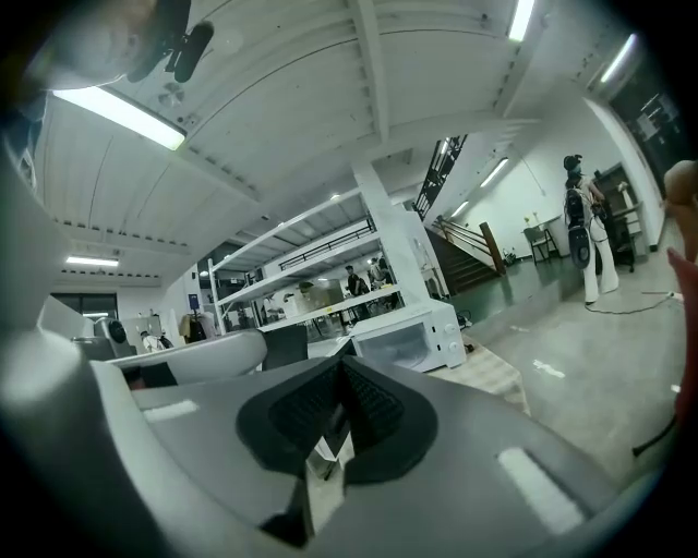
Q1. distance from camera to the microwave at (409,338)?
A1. In camera coordinates, the microwave at (409,338) has a depth of 0.82 m.

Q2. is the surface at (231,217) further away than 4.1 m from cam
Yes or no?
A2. no

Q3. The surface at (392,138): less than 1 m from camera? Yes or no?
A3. no

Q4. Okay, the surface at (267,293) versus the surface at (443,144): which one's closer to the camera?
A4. Out of the surface at (267,293) and the surface at (443,144), closest to the camera is the surface at (267,293).

